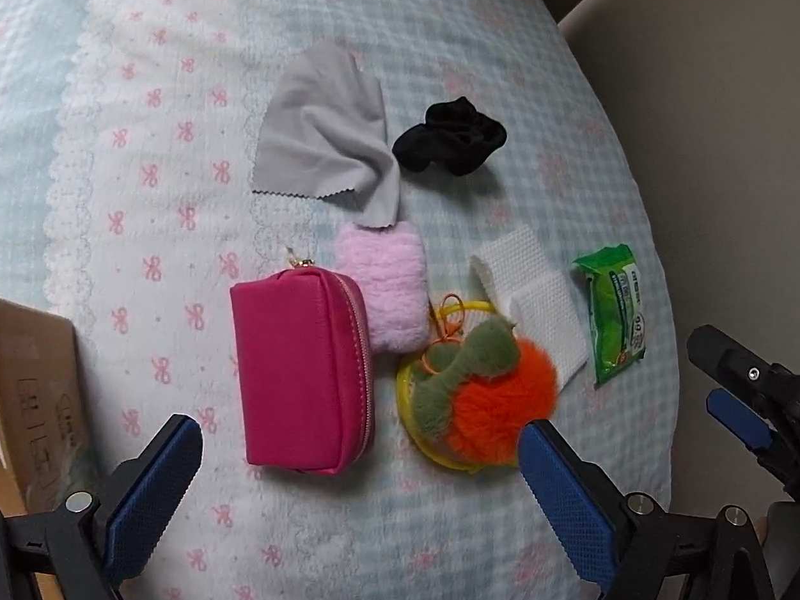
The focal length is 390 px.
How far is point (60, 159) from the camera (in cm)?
19.4
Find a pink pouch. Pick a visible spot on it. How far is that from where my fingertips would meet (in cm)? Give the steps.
Where the fingertips would meet: pixel (362, 414), depth ≈ 13.1 cm
Pink pouch: pixel (298, 321), depth ≈ 18.3 cm
Forward = object depth − fingertip depth = 18.3 − 13.1 = 5.2 cm
Right of the fingertips ≈ -3.0 cm
Down from the fingertips ≈ -3.0 cm
Total distance = √(forward² + right² + down²) = √(5.2² + (-3.0)² + (-3.0)²) = 6.7 cm
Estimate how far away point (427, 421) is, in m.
0.20
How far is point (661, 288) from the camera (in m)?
0.33
